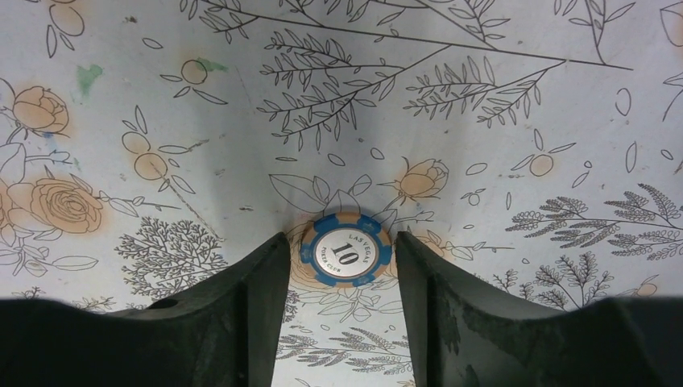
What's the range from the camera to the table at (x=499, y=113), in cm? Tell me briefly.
The camera sees the table at (x=499, y=113) at a depth of 12.5 centimeters.
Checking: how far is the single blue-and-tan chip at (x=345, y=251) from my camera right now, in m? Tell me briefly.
The range from the camera to the single blue-and-tan chip at (x=345, y=251) is 0.150 meters.
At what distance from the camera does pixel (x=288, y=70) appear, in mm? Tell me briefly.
Looking through the camera, pixel (x=288, y=70) is about 116 millimeters away.
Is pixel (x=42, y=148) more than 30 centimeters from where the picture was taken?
Nope.
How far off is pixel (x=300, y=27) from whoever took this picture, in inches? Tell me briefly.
Pixel (x=300, y=27) is at a depth of 4.3 inches.
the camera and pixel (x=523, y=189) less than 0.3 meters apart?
Yep.
